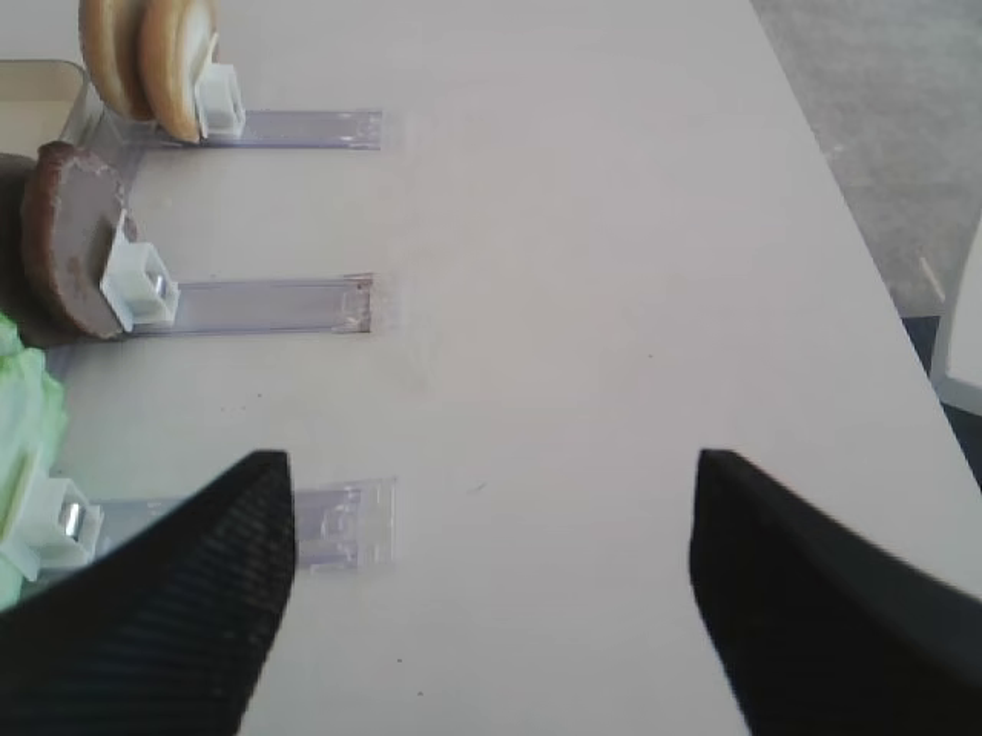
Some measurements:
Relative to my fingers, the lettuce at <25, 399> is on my left.
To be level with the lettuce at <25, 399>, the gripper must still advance 0.127 meters.
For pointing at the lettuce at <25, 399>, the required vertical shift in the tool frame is down.
